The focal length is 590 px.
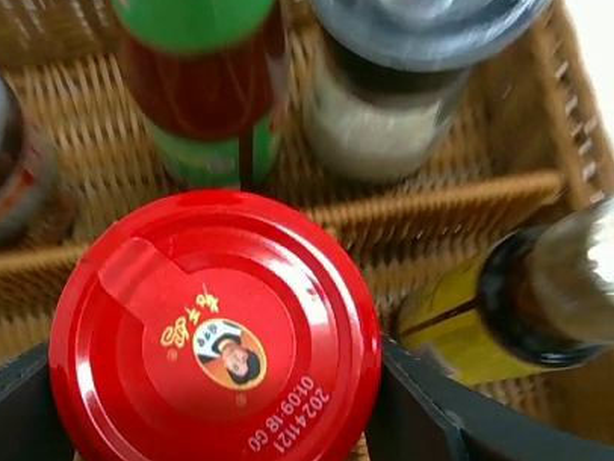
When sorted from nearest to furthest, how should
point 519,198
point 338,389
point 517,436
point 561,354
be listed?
point 517,436
point 338,389
point 561,354
point 519,198

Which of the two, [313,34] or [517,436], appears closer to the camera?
[517,436]

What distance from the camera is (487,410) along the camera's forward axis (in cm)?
9.2

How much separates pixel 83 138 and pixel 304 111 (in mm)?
105

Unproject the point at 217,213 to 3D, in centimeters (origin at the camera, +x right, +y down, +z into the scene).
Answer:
(-1.9, -0.3, 12.2)

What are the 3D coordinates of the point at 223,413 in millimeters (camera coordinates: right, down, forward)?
(-16, 36, 112)

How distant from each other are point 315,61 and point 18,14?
0.135m

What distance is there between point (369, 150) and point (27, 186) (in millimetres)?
127

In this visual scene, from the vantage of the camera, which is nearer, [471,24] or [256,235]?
[256,235]

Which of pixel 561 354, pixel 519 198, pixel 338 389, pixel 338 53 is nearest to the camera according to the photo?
pixel 338 389

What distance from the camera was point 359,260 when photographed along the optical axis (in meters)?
0.264

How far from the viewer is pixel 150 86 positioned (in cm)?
16.3

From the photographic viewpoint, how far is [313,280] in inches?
4.81

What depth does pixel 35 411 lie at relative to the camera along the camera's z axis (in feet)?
0.280

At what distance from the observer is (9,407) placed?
8.7 cm

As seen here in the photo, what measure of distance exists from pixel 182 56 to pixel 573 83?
154 mm

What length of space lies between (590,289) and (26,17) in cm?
24.1

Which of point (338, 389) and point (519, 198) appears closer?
point (338, 389)

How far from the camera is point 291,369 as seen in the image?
0.116 m

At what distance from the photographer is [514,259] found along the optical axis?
15.1cm

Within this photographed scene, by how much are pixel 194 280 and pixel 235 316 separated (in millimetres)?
11

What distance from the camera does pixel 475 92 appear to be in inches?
11.08

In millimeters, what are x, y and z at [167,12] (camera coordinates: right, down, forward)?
(-31, -48, 132)
